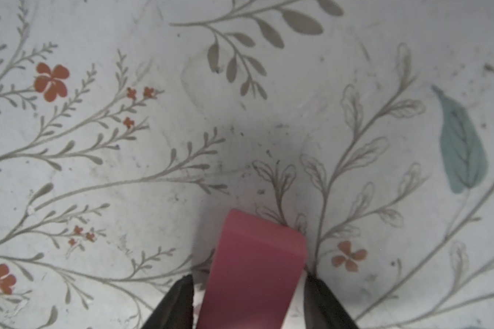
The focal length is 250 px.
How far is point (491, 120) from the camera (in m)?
0.080
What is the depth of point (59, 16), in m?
0.089
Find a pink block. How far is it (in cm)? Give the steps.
Location: (260, 251)
Edge pixels: (206, 291), (284, 315)
Apparent span = √((284 − 206)² + (315 − 291)²) = 82 px
Actual span ≈ 2.8 cm
Distance = focal length × actual span / apparent span = 250 × 2.8 / 82 = 8.5 cm
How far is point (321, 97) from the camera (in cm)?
8.4
